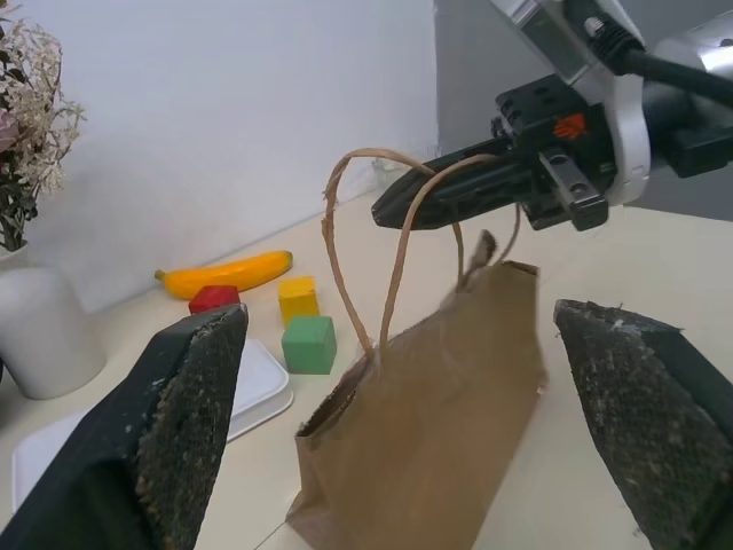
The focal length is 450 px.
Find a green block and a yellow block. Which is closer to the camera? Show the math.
Green block: at (309, 338), depth ~ 41.7 cm
Yellow block: at (296, 292), depth ~ 49.1 cm
Compare the depths: 41.7 < 49.1
Answer: green block
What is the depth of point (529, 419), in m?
0.35
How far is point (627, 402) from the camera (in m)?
0.08
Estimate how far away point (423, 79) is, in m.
0.89
